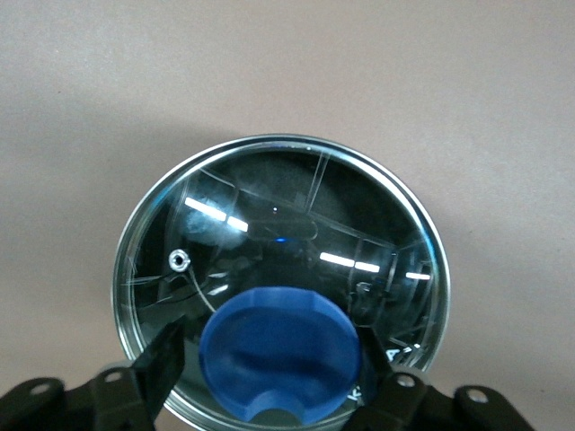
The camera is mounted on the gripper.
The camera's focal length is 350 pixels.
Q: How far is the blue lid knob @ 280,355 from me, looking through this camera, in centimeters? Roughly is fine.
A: 13
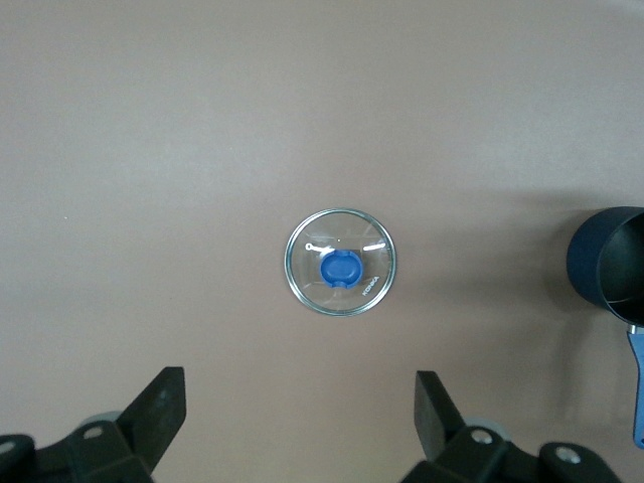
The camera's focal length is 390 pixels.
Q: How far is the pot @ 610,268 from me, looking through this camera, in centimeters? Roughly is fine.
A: 60
